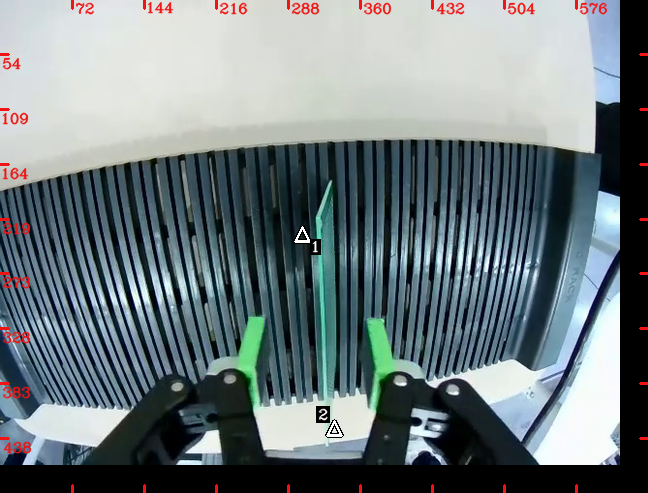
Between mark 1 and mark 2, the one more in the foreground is mark 1.
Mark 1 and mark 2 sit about one hundred eighty-five millimetres from each other.
